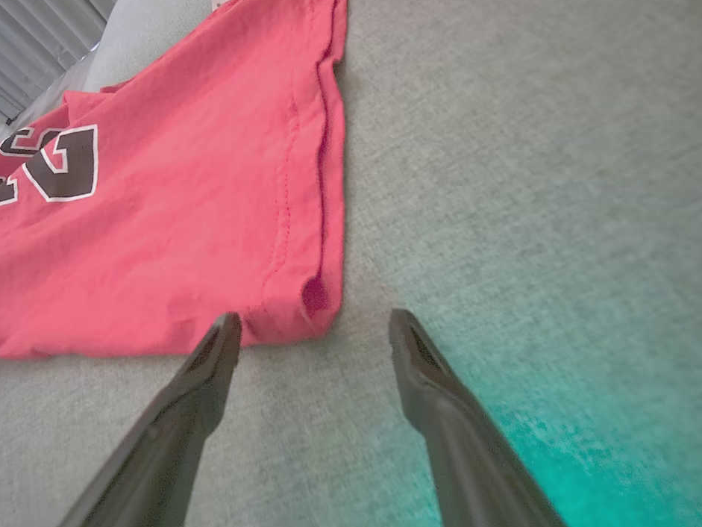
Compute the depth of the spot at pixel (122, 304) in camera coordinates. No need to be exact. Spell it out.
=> five inches
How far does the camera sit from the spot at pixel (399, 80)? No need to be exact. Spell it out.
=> six inches
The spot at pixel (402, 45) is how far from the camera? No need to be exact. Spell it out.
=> six inches
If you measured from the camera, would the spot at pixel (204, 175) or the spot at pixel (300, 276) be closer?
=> the spot at pixel (300, 276)
